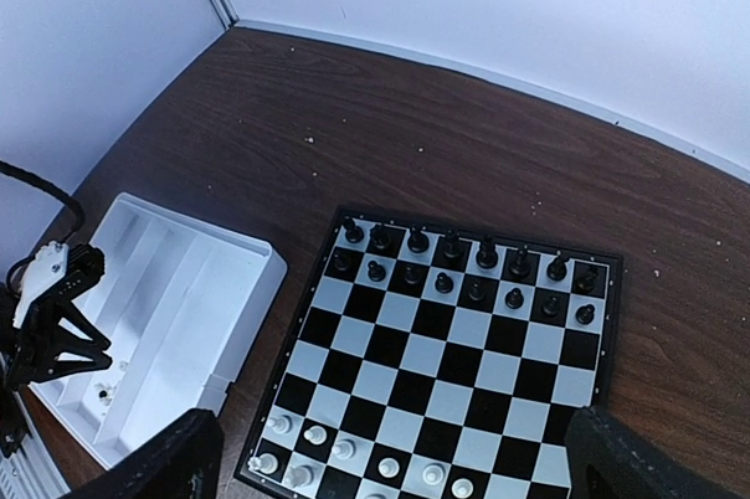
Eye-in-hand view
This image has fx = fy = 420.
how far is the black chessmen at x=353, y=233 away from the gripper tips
The gap is 31.0 centimetres.
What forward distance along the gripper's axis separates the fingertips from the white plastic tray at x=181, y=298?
27.9 centimetres forward.
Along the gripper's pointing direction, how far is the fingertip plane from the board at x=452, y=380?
17.4 centimetres more.
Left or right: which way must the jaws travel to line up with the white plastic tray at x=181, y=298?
Left, no doubt.
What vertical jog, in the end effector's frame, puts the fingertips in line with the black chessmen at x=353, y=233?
Go 8.9 centimetres down.
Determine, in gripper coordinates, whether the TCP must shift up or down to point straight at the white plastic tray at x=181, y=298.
It's down in the gripper's frame.
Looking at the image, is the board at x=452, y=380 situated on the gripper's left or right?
right
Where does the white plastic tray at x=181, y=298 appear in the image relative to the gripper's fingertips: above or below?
In the image, the white plastic tray at x=181, y=298 is above the gripper's fingertips.
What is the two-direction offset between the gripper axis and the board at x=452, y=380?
You'd move 4.9 centimetres right and 16.0 centimetres down.
